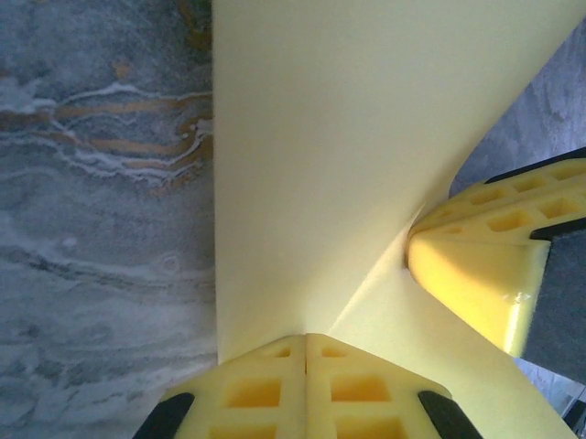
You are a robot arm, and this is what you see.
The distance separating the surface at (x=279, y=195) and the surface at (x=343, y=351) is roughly 37 mm.
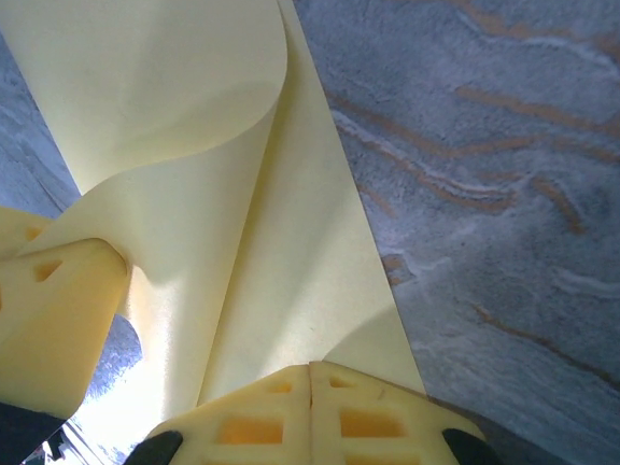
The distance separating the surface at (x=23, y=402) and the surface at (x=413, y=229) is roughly 87 mm.
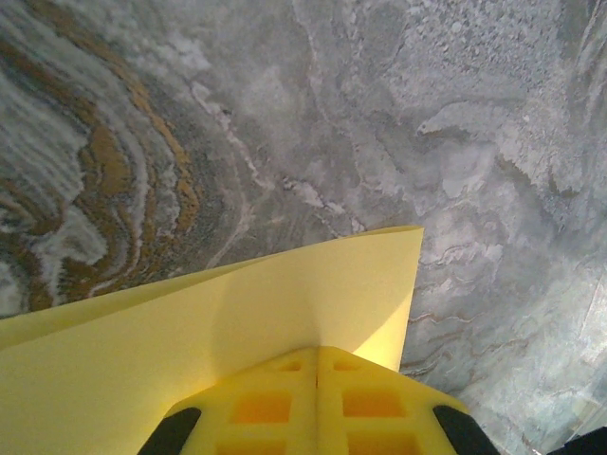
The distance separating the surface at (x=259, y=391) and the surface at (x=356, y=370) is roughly 20 mm.
